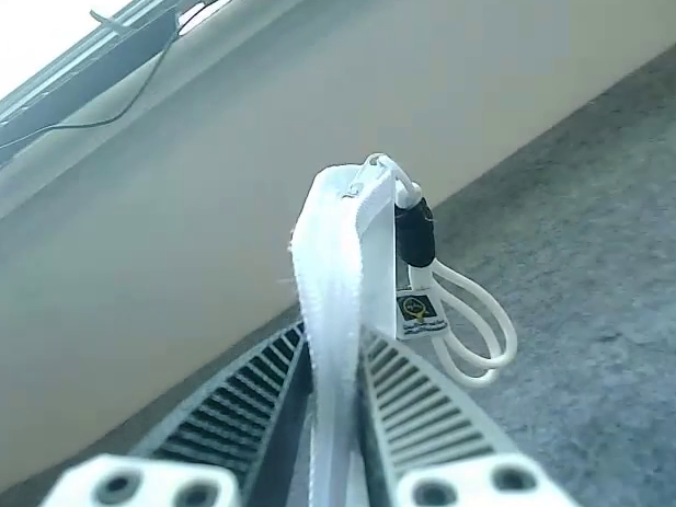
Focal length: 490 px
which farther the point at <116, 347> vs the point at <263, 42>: The point at <116, 347>
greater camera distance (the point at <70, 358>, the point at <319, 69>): The point at <70, 358>
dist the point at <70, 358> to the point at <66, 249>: 12.9 cm
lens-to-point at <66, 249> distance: 48.7 cm
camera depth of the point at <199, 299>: 52.9 cm
